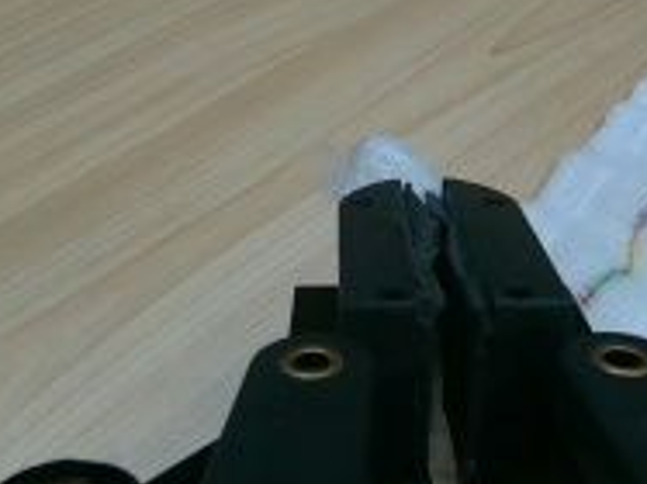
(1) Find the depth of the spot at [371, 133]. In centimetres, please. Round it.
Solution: 22
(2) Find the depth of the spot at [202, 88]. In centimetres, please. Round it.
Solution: 23
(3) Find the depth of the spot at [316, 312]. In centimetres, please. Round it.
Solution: 10
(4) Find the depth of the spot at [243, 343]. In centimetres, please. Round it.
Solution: 18
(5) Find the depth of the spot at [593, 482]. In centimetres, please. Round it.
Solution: 7
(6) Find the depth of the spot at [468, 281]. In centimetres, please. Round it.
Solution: 9
